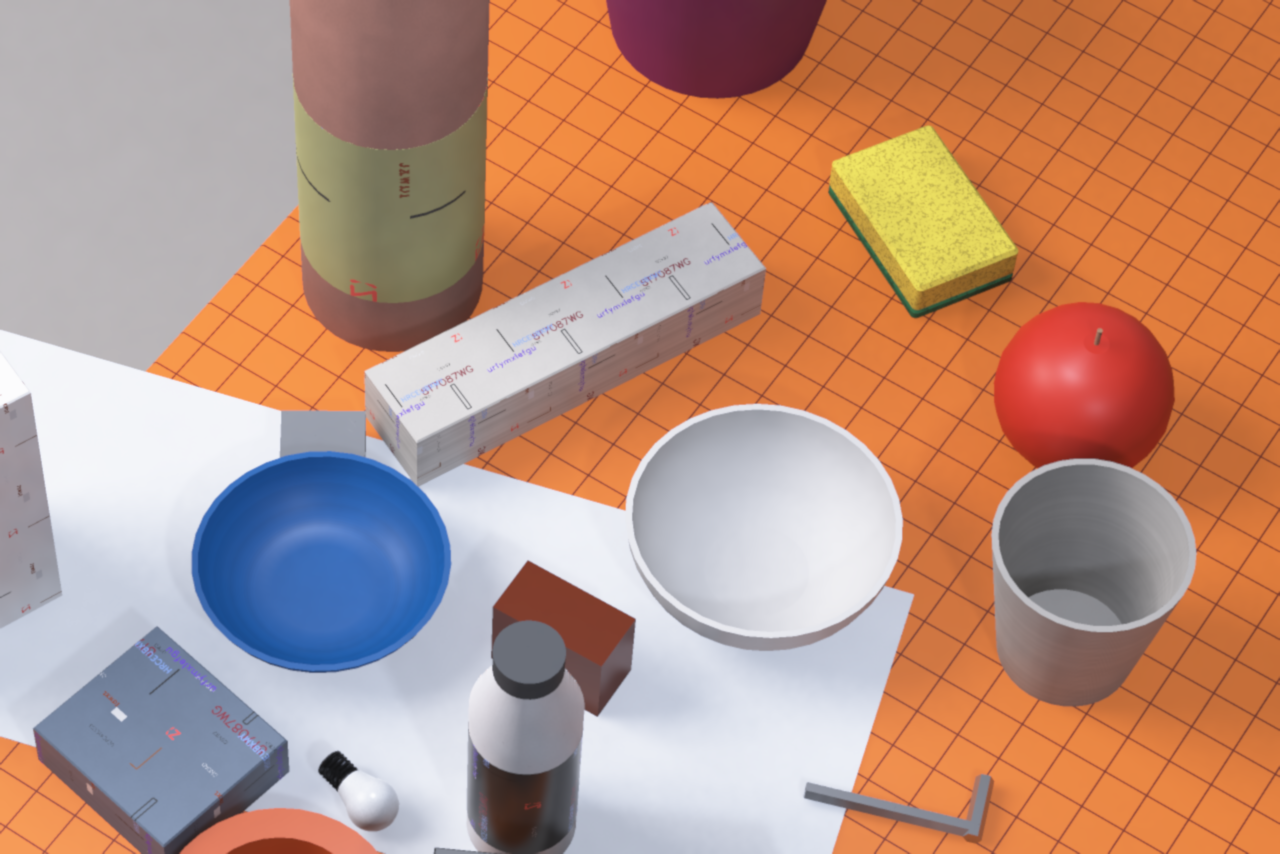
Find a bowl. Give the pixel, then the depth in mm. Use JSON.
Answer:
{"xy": [321, 561], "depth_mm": 1675}

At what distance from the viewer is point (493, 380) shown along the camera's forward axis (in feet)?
5.561

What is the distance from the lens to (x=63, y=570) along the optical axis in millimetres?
1670

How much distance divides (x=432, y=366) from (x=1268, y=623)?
0.406 metres

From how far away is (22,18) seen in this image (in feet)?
9.008

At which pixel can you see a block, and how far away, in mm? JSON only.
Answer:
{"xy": [580, 627], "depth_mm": 1615}

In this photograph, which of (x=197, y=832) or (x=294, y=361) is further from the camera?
(x=294, y=361)

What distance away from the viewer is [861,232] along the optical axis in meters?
1.797

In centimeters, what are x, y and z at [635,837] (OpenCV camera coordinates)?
(-0.2, 18.1, 160.7)

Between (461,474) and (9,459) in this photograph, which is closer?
(9,459)

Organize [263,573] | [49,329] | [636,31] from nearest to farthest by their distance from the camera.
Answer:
1. [263,573]
2. [636,31]
3. [49,329]

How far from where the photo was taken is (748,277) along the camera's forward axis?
5.700 ft

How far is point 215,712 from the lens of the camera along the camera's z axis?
1599mm

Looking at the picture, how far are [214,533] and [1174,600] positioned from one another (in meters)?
0.434

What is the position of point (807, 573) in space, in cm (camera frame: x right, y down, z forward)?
(7.7, 6.8, 168.5)

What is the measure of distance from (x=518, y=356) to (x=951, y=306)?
22.5cm

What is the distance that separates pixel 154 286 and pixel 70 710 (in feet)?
3.428

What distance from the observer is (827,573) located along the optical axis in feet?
5.525

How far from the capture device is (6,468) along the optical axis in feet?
5.114
